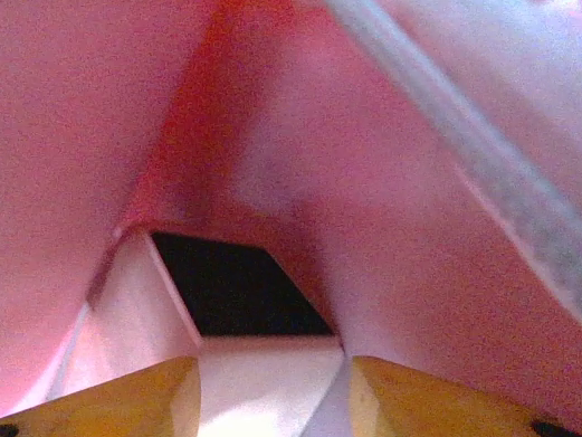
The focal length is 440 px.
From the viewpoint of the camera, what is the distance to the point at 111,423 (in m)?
0.067

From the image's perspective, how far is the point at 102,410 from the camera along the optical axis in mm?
69

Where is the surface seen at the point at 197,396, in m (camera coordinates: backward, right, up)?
(-0.090, -0.019, -0.036)

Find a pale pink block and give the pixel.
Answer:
(144, 302)

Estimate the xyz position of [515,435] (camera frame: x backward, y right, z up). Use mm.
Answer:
(-63, 31, -30)

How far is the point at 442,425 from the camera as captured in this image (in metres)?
0.066

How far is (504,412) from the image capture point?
69 mm

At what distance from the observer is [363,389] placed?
0.083 meters

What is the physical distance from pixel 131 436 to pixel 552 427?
6.1 cm

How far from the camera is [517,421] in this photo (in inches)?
2.61

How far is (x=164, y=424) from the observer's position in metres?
0.066

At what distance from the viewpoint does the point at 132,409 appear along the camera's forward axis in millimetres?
69
